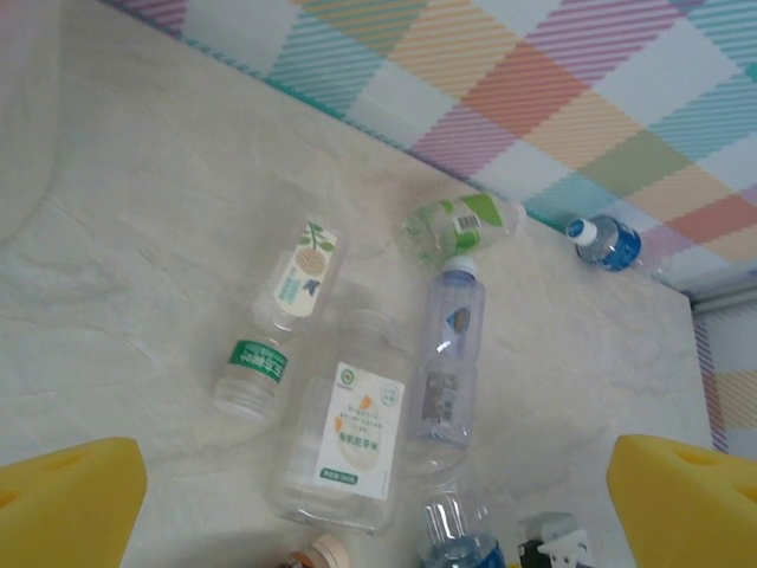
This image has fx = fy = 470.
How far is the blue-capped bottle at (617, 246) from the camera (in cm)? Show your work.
True span ≈ 6.1 cm
Edges: (606, 270), (627, 226)
Span in the image = √((627 − 606)² + (270 − 226)²) = 49 px
Depth = focal length × true span / span in the image = 470 × 6.1 / 49 = 58.5 cm
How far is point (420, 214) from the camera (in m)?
0.45
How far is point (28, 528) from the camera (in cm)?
6.4
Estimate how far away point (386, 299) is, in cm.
44.9
